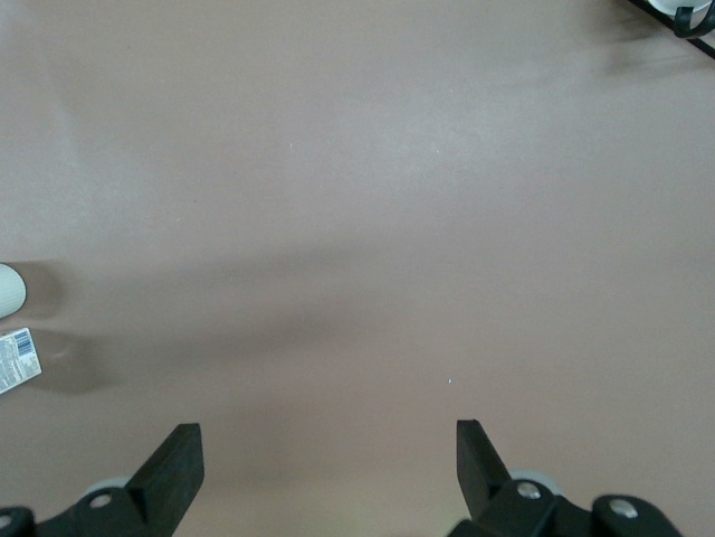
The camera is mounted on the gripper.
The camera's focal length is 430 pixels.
Q1. Distance of the spot at (105,330) from the lens? In centimeters, please.
A1. 63.4 cm.

Q2. Distance of the spot at (54,143) from the lens? In centimeters, please.
A2. 58.4 cm.

Q3. Distance of the spot at (245,56) from the lens? In centimeters, please.
A3. 55.7 cm.

